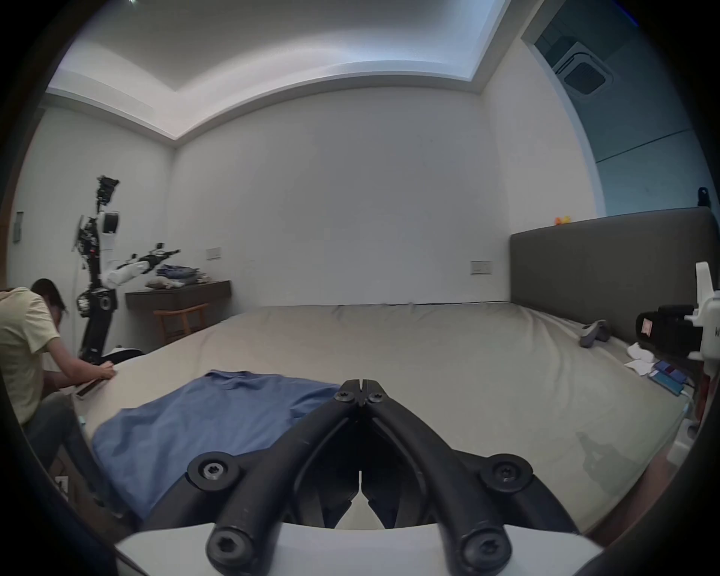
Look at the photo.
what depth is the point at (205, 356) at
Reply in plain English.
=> The distance between the lens and the point at (205, 356) is 65.0cm.
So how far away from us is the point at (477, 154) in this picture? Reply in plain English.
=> The point at (477, 154) has a depth from the camera of 129.4cm.
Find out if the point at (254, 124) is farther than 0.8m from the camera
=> Yes
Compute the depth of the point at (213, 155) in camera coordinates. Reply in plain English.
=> In camera coordinates, the point at (213, 155) has a depth of 146.2cm.
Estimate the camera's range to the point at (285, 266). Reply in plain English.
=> The point at (285, 266) is at a depth of 153.5cm.
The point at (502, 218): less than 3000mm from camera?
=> Yes
